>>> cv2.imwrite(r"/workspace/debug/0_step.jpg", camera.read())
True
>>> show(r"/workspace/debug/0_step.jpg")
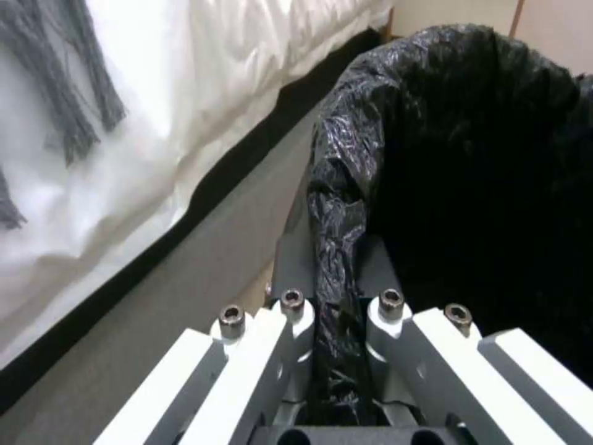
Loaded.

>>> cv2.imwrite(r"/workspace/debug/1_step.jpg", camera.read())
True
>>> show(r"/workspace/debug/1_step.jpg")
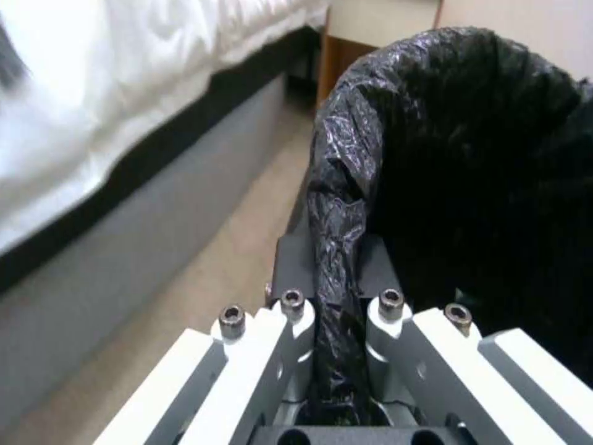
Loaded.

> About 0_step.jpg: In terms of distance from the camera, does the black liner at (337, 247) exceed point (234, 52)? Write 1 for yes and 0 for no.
0
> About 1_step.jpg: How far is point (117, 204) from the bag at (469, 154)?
I get 501 mm.
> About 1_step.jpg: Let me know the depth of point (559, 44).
Looks like 1192 mm.
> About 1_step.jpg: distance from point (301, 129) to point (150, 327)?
Best guess: 882 mm.
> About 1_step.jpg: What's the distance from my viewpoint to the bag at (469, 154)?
Somewhere near 179 mm.
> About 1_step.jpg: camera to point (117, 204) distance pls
489 mm, roughly.
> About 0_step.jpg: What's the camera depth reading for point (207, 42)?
Roughly 369 mm.
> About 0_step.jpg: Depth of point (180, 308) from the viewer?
I'd estimate 521 mm.
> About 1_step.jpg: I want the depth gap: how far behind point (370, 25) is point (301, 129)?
Depth difference is 175 mm.
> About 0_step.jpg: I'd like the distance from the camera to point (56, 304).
Maybe 272 mm.
